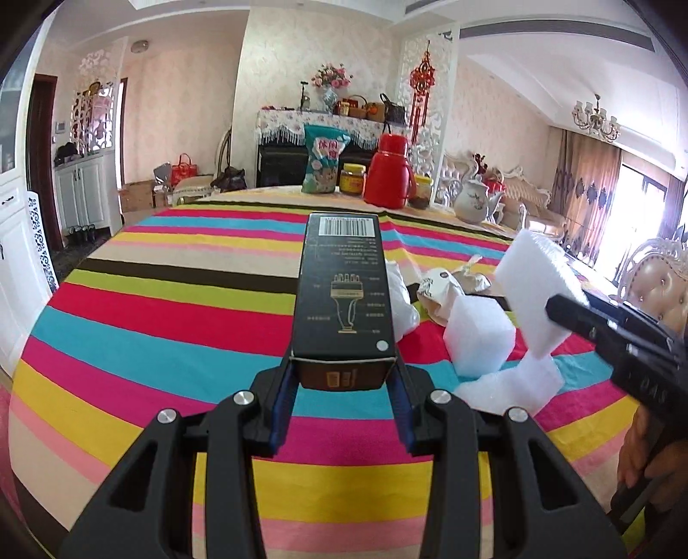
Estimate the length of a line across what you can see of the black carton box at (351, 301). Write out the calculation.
True size ≈ 3.6 cm
Opposite edges: (296, 301), (389, 301)
Apparent size = 389 - 296 = 93 px
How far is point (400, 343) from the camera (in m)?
0.268
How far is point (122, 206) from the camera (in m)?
2.696
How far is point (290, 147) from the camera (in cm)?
210.0
